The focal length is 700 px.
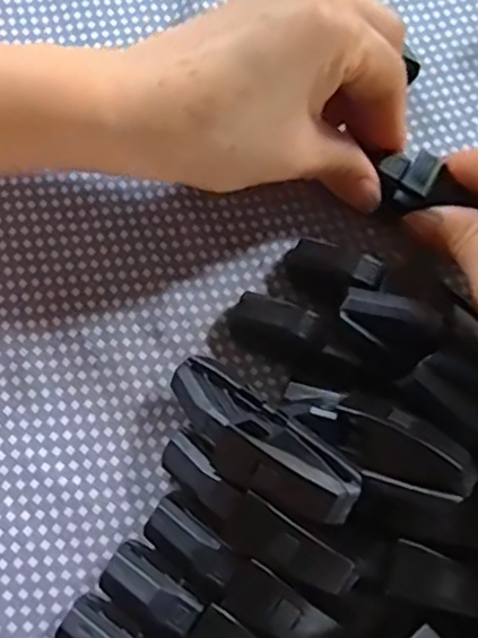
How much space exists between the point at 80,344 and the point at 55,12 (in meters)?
0.15

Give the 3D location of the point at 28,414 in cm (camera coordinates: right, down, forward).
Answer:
(-7.6, 3.5, 24.5)

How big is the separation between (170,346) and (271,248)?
57 mm

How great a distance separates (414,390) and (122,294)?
11.1 cm

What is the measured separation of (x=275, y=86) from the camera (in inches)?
8.62

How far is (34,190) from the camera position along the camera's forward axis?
27.1 centimetres

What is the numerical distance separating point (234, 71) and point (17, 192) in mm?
105

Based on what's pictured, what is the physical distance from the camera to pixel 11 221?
266 mm

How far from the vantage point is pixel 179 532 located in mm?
225

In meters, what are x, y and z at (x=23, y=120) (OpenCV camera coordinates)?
(-0.067, -0.061, 0.210)

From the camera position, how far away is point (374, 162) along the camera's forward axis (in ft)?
0.90

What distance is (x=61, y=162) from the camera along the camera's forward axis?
0.736ft

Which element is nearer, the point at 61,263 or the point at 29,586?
the point at 29,586

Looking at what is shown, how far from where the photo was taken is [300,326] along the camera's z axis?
0.815ft

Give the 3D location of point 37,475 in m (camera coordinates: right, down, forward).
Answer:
(-0.071, 0.056, 0.239)

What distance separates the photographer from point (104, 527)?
0.24 meters

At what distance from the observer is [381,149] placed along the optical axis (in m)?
0.27

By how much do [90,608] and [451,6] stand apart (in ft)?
0.95

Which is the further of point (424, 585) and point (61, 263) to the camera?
point (61, 263)

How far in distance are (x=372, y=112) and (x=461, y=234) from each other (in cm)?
5.3
